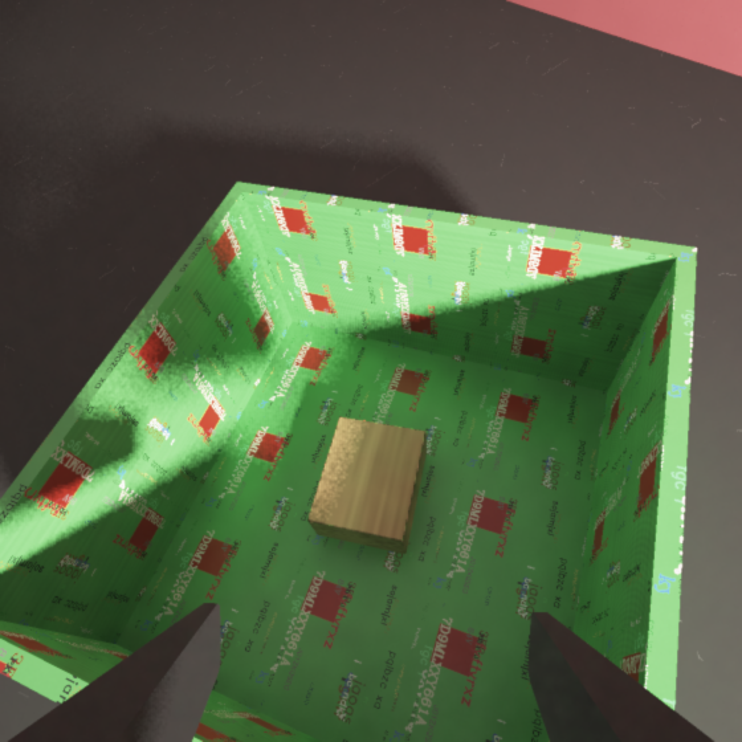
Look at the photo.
1. Looking at the gripper, is the bin @ (247, 431) off to its left or its right?
From the hand's current position, the bin @ (247, 431) is to the left.
2. How far forward along the gripper's axis does the bin @ (247, 431) sit relative to the gripper's fingertips? Use centimetres.
Measured along the approach axis, the fingertips are short of the bin @ (247, 431) by 13.1 cm.
3. Is my end effector aligned on the spot at pixel (404, 418) inside 5 cm? Reply YES or NO.
YES
4. Which vertical adjustment, up or down in the camera picture, aims the jaws straight at the bin @ (247, 431)?
From the wrist cam's viewpoint, getting the tool on the bin @ (247, 431) means going up.
5. Is the spot at pixel (716, 418) found on the right side of the jaws from the camera's view? Reply YES or NO.
YES
6. Does reaching the spot at pixel (7, 445) mean moving the hand left or right?
The lateral correction needed for the spot at pixel (7, 445) is to the left.
7. how far do the fingers have to go forward to get to the block @ (370, 484)
Use centimetres.
Only counting the approach direction, the block @ (370, 484) is forward of the fingertip plane by 8.9 cm.
8. What would it take, sideways and vertically, for the arm to point at the block @ (370, 484)? Use centimetres.
Centering the claw on the block @ (370, 484) means moving it 0.3 cm left and 0.3 cm up.
